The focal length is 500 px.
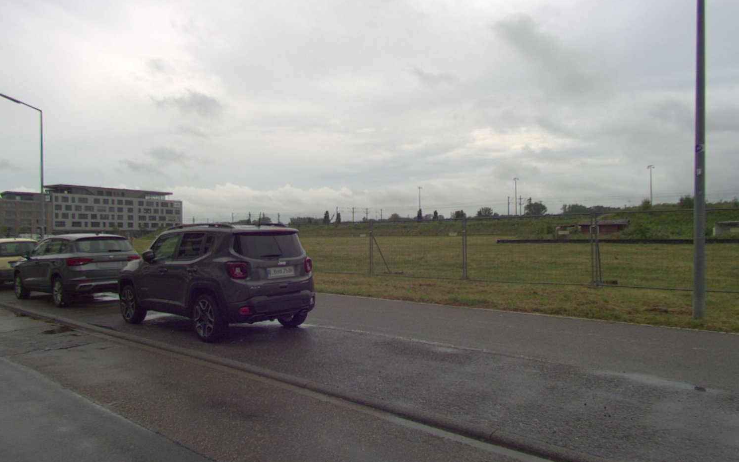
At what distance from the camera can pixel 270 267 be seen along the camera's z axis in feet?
22.9

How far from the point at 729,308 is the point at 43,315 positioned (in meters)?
12.8

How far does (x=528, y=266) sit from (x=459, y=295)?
411 inches

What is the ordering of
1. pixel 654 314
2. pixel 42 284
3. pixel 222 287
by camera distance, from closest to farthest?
pixel 222 287
pixel 654 314
pixel 42 284

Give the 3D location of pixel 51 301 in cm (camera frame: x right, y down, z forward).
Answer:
(-717, 155, 1078)

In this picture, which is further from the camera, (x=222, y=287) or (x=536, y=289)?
(x=536, y=289)

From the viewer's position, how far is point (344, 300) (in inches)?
430

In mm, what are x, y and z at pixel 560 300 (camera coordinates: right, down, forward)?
(3675, 1304, 9829)

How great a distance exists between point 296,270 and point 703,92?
688cm

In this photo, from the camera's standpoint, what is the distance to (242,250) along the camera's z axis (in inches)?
271

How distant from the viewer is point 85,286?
34.0 feet

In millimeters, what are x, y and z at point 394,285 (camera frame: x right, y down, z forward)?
(654, 1447, 13541)

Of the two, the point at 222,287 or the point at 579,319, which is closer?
the point at 222,287

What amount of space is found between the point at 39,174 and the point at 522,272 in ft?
84.0

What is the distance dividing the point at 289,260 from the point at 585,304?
17.2ft

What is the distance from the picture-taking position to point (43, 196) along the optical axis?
86.8 feet

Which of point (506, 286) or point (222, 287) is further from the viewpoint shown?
point (506, 286)

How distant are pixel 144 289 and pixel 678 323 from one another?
8401 mm

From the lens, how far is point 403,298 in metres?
10.9

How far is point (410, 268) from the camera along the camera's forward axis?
2107cm

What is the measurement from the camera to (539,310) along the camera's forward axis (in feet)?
29.8

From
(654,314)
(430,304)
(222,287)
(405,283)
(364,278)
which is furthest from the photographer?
(364,278)

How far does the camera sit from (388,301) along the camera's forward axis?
412 inches
